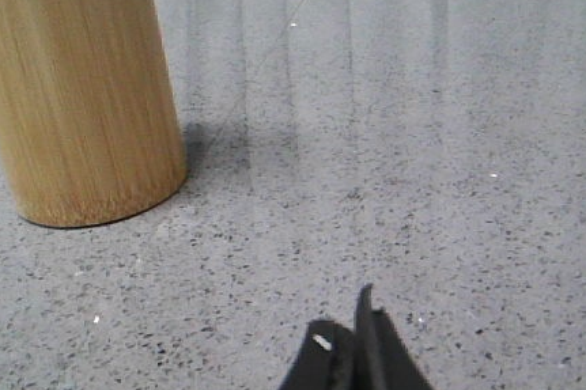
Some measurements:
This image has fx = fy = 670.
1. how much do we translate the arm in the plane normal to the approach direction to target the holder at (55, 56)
Needs 114 millimetres to the left and 26 millimetres up to point at the holder.
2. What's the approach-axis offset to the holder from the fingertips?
Looks like 164 millimetres.
